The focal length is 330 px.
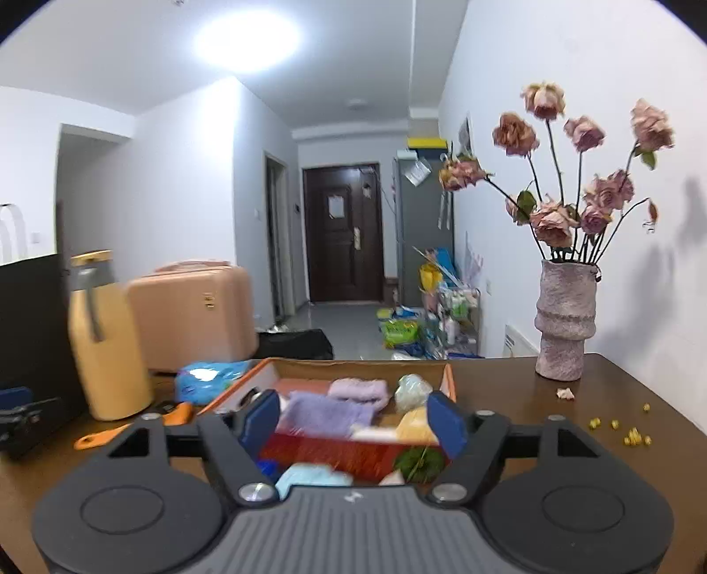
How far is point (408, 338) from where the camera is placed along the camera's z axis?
287.6 cm

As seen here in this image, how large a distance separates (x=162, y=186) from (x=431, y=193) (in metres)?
2.623

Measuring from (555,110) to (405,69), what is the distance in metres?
2.961

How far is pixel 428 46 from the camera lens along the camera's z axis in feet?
5.961

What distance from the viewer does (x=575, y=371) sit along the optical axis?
1.806 ft

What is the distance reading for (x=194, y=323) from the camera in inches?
25.00

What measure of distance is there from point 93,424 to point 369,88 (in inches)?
147.16

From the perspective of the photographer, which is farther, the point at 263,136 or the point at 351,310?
the point at 351,310

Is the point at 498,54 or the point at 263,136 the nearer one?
the point at 498,54

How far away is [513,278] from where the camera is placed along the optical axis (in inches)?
56.88

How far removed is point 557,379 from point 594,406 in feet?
0.383

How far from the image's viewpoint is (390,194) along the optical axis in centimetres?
451.1

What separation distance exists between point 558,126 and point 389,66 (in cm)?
245.3

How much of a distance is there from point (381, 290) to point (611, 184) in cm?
450.7

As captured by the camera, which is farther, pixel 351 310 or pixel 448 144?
pixel 351 310

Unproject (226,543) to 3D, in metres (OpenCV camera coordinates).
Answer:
(-0.021, 0.036, 0.041)

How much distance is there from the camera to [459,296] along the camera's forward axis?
78.30 inches

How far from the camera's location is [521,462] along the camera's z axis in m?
0.338

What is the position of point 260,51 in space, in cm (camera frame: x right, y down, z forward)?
(-79.4, -222.8, 198.3)

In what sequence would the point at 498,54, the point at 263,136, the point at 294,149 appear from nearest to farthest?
the point at 498,54, the point at 263,136, the point at 294,149

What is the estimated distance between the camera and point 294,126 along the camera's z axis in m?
4.008

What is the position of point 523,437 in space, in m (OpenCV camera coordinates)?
(0.048, 0.034, 0.081)

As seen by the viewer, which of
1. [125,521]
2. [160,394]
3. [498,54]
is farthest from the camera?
[498,54]
